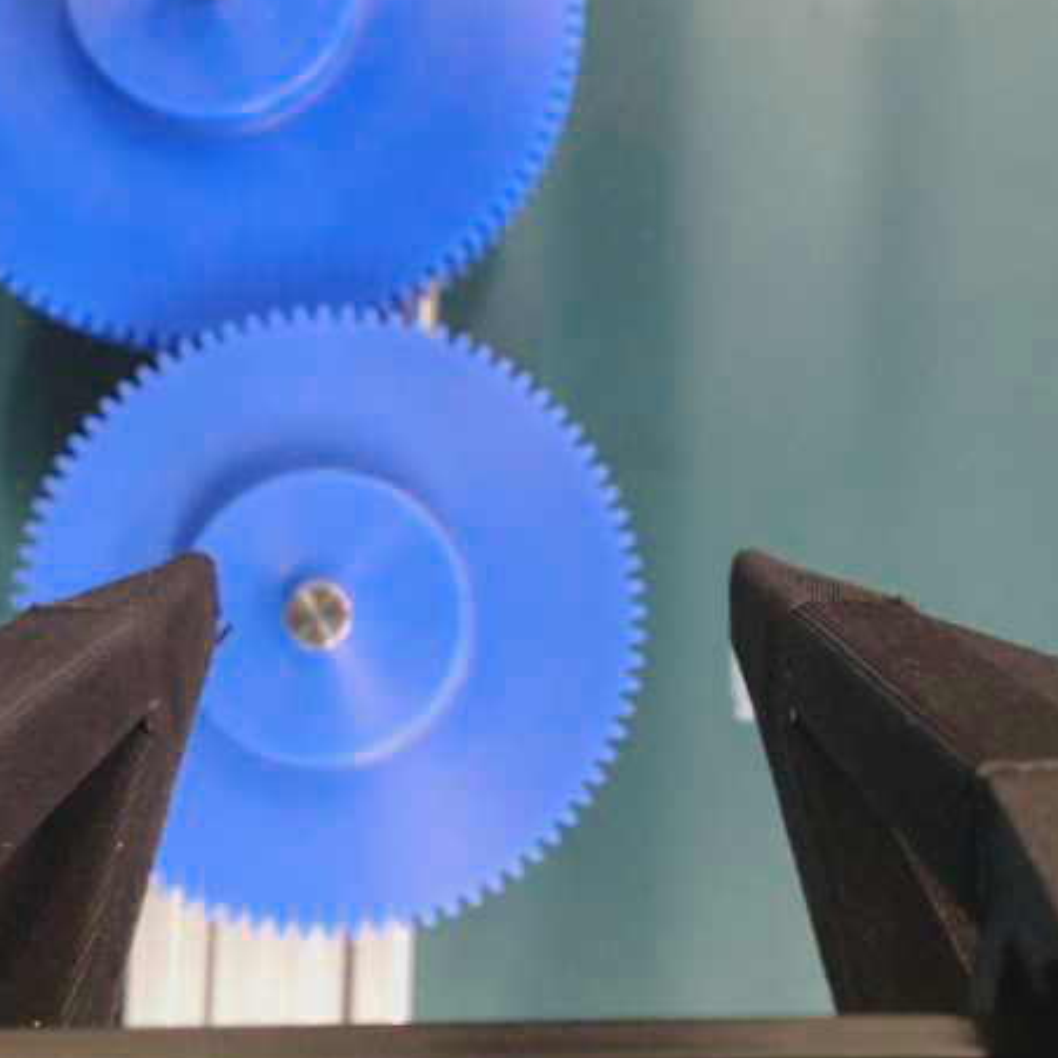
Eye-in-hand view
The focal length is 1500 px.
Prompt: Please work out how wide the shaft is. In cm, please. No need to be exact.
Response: 1 cm

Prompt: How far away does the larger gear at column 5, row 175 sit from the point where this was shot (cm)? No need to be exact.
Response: 31 cm

